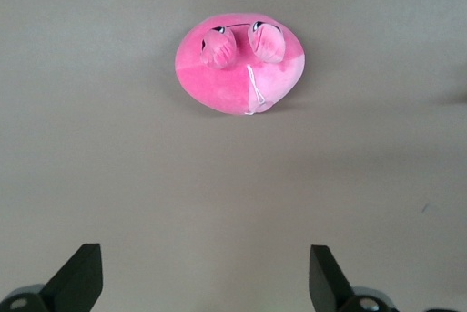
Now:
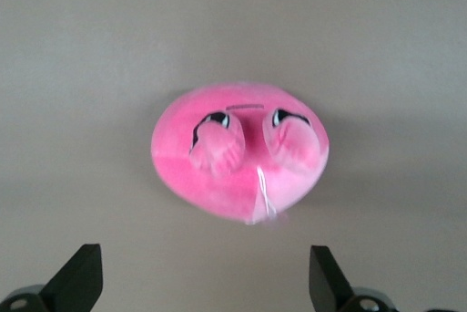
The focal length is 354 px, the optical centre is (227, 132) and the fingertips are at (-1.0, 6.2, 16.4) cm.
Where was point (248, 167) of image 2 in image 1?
[240, 65]
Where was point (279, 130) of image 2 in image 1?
[256, 32]
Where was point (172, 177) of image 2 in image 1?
[191, 84]
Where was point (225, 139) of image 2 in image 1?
[221, 39]
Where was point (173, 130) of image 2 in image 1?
[189, 48]
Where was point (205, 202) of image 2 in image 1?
[215, 100]
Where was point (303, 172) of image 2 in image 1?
[275, 61]
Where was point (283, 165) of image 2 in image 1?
[263, 58]
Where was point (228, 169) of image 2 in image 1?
[224, 59]
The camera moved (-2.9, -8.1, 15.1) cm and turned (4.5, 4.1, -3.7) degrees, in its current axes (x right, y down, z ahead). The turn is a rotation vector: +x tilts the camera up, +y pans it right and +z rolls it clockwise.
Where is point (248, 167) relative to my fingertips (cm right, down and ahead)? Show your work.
In image 1: (240, 65)
Lens distortion: small
Without the rotation = (240, 65) rotated by (-4.5, -4.1, 3.7) degrees = (218, 94)
Parallax in y = 94 - 167 = -73 px
Pixels from centre = 94 - 132 = -38 px
Depth = (focal length * move down - pixels from centre * move ahead) / parallax = (354 * (-8.1) - (-38) * 15.1) / (-73) = (-2867.4 - (-573.8)) / (-73) = -2293.6 / (-73) = 31.4 cm
Right of the camera = (x - centre x) * depth / focal length = (248 - 227) * 31.4 / 354 = 1.9 cm
Down from the camera = (y - centre y) * depth / focal length = (167 - 132) * 31.4 / 354 = 3.1 cm
From the fingertips = (right, down, depth) - fingertips = (1.9, 3.1, 31.4) - (-1.0, 6.2, 16.4) = (2.9, -3.1, 15.0) cm
If I closed now, would that point be between the fingertips? no
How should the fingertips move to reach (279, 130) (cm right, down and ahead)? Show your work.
In image 1: (256, 32)
Lens distortion: small
Without the rotation = (256, 32) rotated by (-4.5, -4.1, 3.7) degrees = (236, 63)
Parallax in y = 63 - 130 = -67 px
Pixels from centre = 63 - 132 = -69 px
Depth = (focal length * move down - pixels from centre * move ahead) / parallax = (354 * (-8.1) - (-69) * 15.1) / (-67) = (-2867.4 - (-1041.9)) / (-67) = -1825.5 / (-67) = 27.2 cm
Right of the camera = (x - centre x) * depth / focal length = (279 - 227) * 27.2 / 354 = 4.0 cm
Down from the camera = (y - centre y) * depth / focal length = (130 - 132) * 27.2 / 354 = -0.2 cm
From the fingertips = (right, down, depth) - fingertips = (4.0, -0.2, 27.2) - (-1.0, 6.2, 16.4) = (5.0, -6.4, 10.8) cm
If I closed now, would that point be between the fingertips? no
